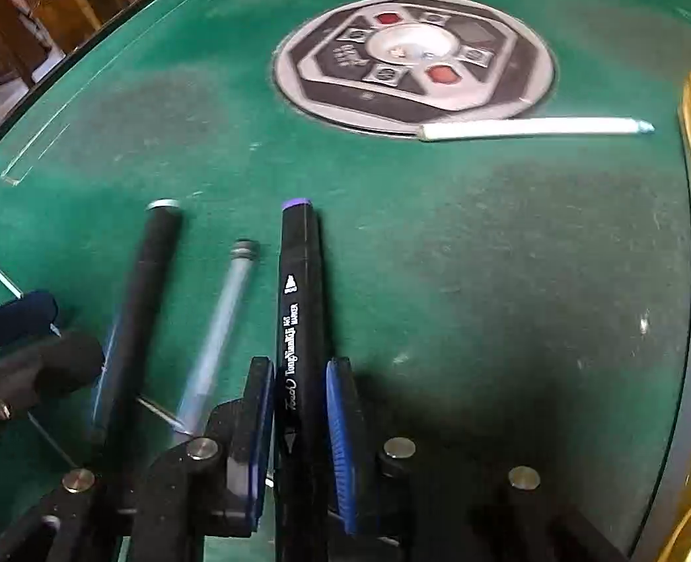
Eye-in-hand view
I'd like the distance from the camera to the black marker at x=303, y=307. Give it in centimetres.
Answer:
13.7 cm
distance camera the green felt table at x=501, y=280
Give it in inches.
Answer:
6.0 in
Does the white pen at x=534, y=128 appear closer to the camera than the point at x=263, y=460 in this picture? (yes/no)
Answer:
no
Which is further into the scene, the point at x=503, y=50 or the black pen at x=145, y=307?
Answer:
the point at x=503, y=50
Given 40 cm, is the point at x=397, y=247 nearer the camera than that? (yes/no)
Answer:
yes
